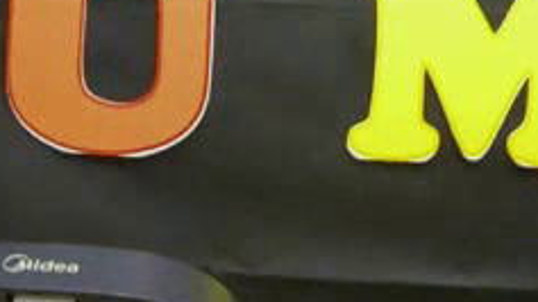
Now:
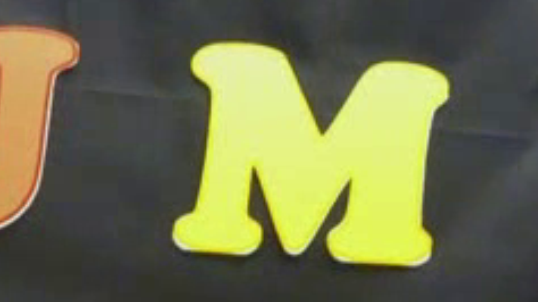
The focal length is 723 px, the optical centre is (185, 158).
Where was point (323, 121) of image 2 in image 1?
[494, 19]
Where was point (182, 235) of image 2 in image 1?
[357, 143]
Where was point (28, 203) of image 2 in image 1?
[199, 118]
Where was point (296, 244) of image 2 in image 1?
[475, 149]
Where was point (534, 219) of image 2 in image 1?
out of view
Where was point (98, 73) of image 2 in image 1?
out of view
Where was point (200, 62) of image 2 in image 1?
out of view
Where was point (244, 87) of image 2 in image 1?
out of view
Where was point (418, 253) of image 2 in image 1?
out of view
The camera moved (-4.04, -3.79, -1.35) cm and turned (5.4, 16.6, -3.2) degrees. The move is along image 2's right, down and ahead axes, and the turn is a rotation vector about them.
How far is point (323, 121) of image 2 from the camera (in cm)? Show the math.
Match in image 1: (494, 19)
Lens distortion: too large to triangulate
Depth ≈ 86.3 cm
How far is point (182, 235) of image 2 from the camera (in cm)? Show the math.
Match in image 1: (357, 143)
Lens distortion: too large to triangulate
Depth ≈ 86.2 cm
